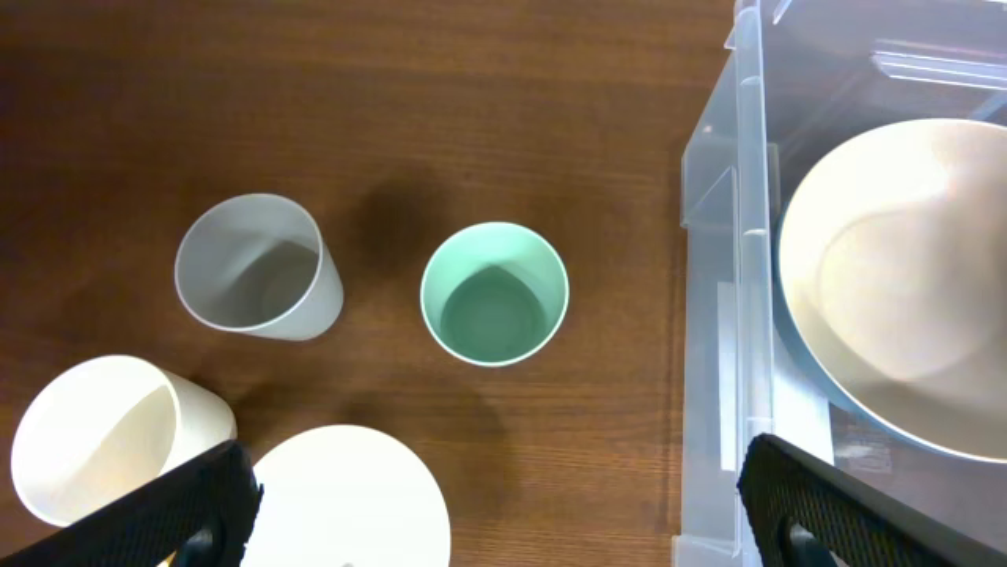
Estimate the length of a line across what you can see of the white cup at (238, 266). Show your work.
Real span ~ 8.1 cm
Endpoints: (175, 266), (334, 266)
Span in pixels = 334 - 175 = 159 px
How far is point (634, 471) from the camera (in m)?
0.322
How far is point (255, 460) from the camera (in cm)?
31.9
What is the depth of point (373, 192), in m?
0.376
